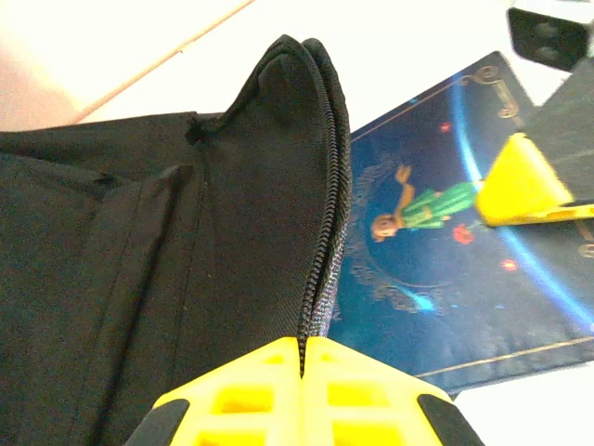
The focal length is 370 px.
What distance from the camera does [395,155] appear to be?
201 millimetres

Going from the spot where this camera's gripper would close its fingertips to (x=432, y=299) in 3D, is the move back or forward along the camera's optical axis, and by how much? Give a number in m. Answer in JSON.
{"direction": "forward", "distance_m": 0.072}

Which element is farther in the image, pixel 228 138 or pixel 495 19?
pixel 495 19

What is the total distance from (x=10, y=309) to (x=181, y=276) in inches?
4.40

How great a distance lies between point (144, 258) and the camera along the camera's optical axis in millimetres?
273

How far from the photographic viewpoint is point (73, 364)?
236 millimetres

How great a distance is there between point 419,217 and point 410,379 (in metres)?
0.12

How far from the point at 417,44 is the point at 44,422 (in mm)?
526

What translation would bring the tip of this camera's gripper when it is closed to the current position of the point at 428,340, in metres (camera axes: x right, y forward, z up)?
(0.056, 0.067, -0.017)

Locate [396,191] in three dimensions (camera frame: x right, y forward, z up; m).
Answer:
(0.053, 0.194, 0.016)

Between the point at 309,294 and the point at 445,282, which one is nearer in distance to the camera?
the point at 309,294

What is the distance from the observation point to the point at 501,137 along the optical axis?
0.560 feet

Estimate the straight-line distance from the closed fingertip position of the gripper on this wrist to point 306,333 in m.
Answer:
0.007

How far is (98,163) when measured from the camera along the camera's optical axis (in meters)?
0.31

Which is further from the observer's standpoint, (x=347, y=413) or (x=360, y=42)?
(x=360, y=42)

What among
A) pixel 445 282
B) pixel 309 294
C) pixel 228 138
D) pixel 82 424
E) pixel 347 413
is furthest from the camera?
pixel 228 138

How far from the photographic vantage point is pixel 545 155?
136 millimetres

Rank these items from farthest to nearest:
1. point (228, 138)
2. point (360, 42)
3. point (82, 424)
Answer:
1. point (360, 42)
2. point (228, 138)
3. point (82, 424)

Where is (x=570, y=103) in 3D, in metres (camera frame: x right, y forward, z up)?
(0.102, 0.135, 0.044)

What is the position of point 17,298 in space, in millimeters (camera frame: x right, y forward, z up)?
(-192, 247, -52)

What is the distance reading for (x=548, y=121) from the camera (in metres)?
0.14

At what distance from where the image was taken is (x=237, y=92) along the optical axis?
0.44 m

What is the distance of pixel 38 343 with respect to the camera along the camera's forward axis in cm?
24.0

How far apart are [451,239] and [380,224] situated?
37mm

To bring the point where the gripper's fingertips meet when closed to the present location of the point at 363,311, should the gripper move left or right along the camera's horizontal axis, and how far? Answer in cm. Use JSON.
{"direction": "right", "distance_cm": 3.1}

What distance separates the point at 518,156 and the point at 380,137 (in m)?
0.08

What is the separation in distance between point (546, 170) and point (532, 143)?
1.2 centimetres
